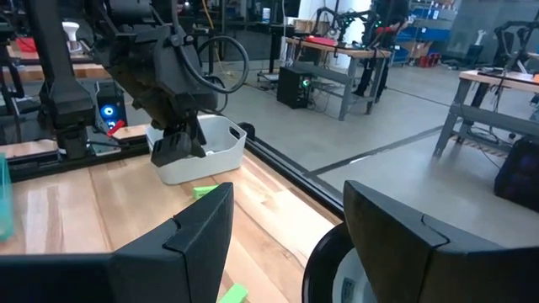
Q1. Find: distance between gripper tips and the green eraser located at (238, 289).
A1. Approximately 29 cm.

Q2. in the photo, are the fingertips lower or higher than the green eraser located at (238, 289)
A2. Higher.

